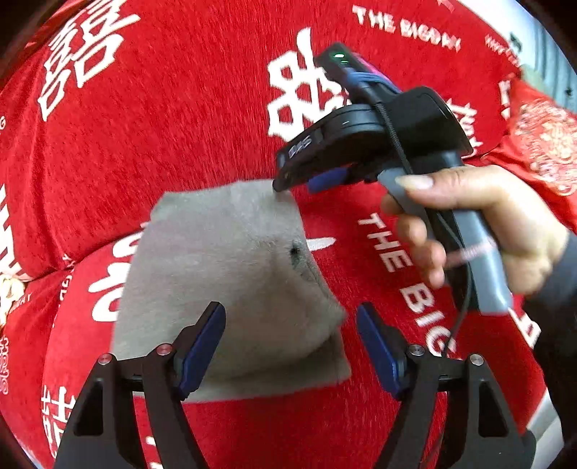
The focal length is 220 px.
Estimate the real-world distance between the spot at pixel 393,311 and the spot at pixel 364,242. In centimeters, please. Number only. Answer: 9.4
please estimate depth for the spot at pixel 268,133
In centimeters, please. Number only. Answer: 28.3
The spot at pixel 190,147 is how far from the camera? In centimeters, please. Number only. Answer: 26.4
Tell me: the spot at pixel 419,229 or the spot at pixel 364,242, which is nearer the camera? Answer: spot at pixel 419,229
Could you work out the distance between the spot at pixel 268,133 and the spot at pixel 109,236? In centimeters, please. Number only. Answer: 33.8
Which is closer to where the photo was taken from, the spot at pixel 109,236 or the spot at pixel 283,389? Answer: spot at pixel 283,389
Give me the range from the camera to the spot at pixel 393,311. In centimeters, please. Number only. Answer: 19.2
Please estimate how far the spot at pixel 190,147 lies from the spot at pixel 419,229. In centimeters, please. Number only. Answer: 29.1
